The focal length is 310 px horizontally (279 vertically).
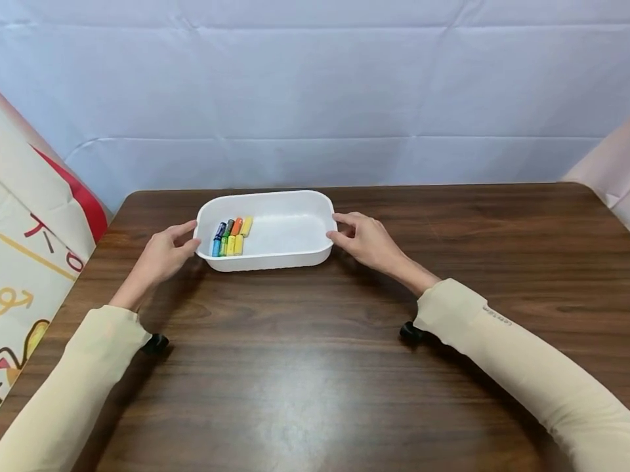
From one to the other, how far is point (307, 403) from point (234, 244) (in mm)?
322

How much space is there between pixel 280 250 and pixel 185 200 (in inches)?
11.49

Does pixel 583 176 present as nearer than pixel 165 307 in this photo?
No

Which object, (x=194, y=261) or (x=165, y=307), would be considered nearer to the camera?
(x=165, y=307)

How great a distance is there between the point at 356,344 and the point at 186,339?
0.259 m

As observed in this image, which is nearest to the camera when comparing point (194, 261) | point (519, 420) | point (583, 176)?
point (519, 420)

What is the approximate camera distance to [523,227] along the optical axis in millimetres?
605

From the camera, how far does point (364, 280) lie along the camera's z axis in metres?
0.544

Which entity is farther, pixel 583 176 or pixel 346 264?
pixel 583 176

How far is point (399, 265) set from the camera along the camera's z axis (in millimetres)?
442

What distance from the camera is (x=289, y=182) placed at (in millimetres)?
691

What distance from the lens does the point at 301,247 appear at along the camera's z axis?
23.12 inches

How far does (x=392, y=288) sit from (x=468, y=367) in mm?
158

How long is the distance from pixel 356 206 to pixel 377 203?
0.046 m

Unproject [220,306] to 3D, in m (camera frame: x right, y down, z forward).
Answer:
(-0.158, 0.130, 0.515)

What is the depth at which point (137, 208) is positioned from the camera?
68.8cm

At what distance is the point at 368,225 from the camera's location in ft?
1.542

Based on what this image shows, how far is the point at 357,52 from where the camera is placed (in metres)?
0.448

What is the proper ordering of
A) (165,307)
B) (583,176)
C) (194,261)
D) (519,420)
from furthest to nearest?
1. (583,176)
2. (194,261)
3. (165,307)
4. (519,420)

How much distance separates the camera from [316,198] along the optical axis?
0.644m

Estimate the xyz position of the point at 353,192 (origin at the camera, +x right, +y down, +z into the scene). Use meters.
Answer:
(0.088, -0.111, 0.718)

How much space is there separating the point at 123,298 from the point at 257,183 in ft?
1.253

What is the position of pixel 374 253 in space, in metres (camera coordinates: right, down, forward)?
(0.085, 0.028, 0.453)
